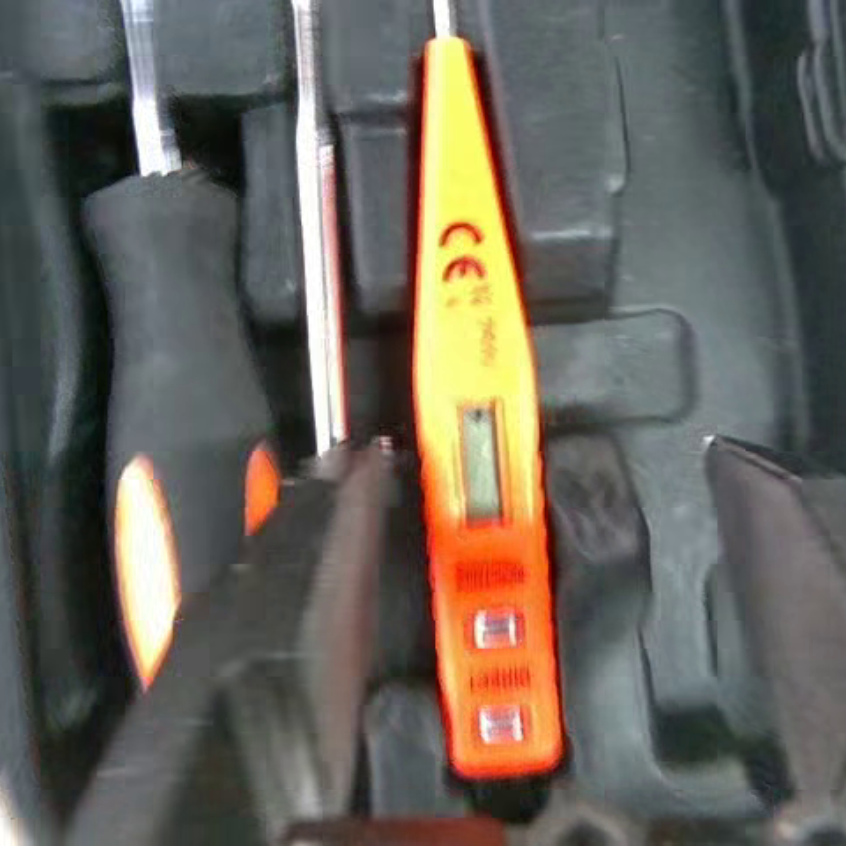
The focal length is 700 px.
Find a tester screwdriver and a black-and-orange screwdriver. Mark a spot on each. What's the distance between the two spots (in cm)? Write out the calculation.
Tester screwdriver: pixel (476, 441), depth: about 10.2 cm
Black-and-orange screwdriver: pixel (166, 512), depth: about 9.3 cm
Gap in the image plane: about 4.3 cm
Depth gap = 10.2 - 9.3 = 0.9 cm
Distance = sqrt(gap in the image plane^2 + depth gap^2) = sqrt(4.3^2 + 0.9^2) = 4.4 cm
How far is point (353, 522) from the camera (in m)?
0.091
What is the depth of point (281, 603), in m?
0.067
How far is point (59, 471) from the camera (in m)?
0.093
